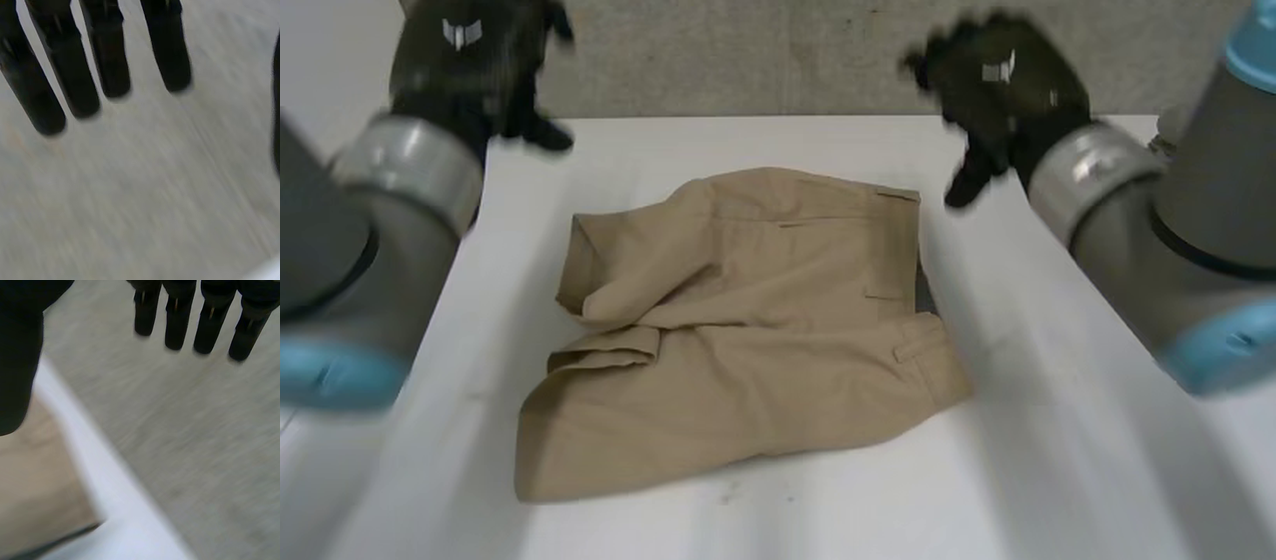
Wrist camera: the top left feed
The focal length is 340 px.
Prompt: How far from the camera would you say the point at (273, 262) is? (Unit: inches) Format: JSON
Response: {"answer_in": 24.6}

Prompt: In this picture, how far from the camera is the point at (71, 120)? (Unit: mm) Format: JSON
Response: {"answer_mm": 625}

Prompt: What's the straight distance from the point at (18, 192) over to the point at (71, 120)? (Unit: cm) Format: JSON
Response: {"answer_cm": 15.6}

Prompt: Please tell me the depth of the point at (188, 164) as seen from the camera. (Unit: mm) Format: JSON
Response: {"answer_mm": 636}

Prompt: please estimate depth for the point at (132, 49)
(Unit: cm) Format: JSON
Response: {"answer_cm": 65.3}

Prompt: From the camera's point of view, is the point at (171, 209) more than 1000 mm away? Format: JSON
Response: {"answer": false}

